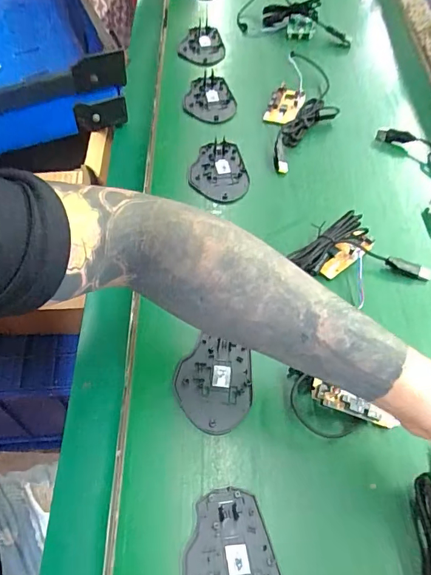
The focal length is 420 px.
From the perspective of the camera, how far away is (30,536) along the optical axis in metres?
0.411

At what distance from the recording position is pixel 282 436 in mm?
369

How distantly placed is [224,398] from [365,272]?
0.771ft

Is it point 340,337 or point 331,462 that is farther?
point 331,462

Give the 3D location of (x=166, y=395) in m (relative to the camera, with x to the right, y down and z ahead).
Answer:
(-0.047, 0.103, 0.380)

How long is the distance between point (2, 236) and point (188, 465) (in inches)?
9.33

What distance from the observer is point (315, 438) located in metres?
0.370

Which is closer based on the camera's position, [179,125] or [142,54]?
[179,125]

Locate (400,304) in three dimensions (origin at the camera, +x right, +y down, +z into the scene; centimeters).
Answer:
(20.8, 2.7, 51.8)

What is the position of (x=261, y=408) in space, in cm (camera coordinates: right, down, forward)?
(4.2, 11.6, 38.6)

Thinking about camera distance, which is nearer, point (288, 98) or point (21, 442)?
point (288, 98)

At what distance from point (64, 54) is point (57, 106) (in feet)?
0.871

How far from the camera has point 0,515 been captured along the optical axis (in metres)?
0.411

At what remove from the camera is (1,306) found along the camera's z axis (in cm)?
24.2

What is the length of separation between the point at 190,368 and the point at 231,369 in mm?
39

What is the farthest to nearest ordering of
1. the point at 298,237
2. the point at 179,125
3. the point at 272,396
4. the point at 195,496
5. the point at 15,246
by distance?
the point at 179,125 → the point at 298,237 → the point at 272,396 → the point at 195,496 → the point at 15,246

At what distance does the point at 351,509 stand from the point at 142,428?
190mm

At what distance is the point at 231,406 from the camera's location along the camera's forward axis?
0.386 metres

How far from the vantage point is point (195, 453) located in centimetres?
35.2

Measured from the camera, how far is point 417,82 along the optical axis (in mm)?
1623

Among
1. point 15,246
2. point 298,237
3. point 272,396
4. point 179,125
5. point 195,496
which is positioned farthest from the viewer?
point 179,125

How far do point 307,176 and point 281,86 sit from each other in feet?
0.594

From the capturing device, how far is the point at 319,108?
67.7 centimetres
